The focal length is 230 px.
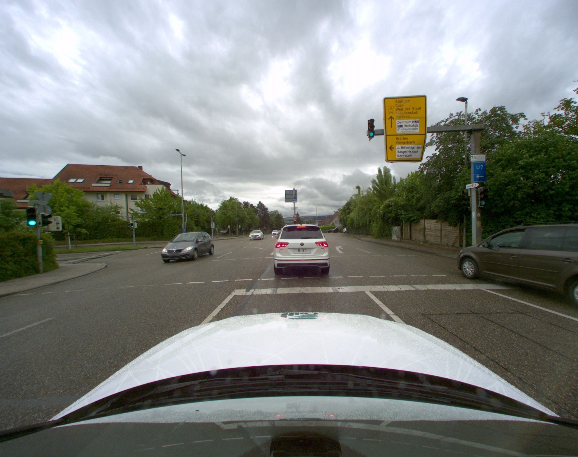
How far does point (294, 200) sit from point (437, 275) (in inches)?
1214

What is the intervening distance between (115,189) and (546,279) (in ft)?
169

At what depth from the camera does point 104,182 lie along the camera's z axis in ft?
142

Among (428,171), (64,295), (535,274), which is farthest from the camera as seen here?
(428,171)

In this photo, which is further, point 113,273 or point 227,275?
point 113,273

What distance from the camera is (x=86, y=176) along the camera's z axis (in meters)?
42.4

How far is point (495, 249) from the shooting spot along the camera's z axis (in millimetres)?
5719

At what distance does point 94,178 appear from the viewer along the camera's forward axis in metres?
42.3

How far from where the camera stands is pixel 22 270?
9.61 meters

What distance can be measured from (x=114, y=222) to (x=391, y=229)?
40.8m

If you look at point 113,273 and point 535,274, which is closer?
point 535,274

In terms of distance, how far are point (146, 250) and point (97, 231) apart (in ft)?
64.0

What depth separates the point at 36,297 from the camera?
637 cm

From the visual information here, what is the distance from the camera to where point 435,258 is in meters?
10.7

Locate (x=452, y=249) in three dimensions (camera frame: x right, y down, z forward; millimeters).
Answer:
(9889, 1255, 13333)

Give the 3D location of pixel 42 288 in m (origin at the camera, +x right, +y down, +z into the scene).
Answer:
(-8.09, 1.94, 7.73)

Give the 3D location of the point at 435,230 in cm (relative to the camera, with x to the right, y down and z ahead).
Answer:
(1082, 16, 1635)

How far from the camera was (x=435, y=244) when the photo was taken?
16.1m

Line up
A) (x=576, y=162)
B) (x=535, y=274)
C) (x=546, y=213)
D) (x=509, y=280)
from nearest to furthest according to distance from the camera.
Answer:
(x=535, y=274), (x=509, y=280), (x=576, y=162), (x=546, y=213)

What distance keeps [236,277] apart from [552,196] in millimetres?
12730

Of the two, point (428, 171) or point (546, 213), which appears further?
point (428, 171)

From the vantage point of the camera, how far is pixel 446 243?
1515 centimetres

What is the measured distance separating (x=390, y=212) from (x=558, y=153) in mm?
14329
